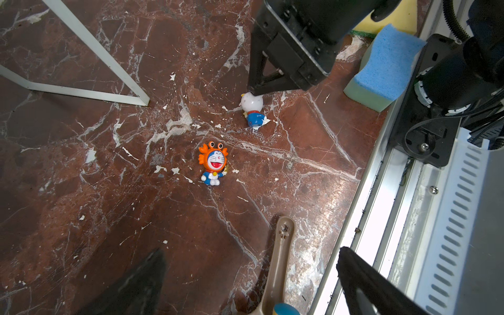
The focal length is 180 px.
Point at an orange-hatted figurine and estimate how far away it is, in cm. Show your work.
Location: (212, 159)
Edge pixels: (199, 163), (226, 163)
Apparent size = 226 - 199 = 27 px
Physical size: about 3.3 cm
Depth = focal length * physical size / apparent size = 180 * 3.3 / 27 = 22.0 cm
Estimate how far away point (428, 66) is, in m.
0.257
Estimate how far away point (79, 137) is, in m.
0.257
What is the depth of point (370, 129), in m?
0.250
